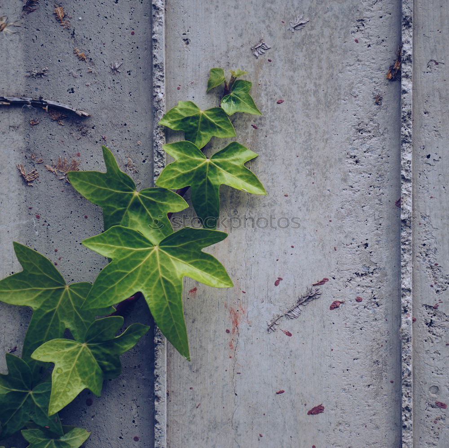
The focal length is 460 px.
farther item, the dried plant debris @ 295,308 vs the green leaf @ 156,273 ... dried plant debris
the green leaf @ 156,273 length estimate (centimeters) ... 6
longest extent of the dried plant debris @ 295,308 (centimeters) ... 3
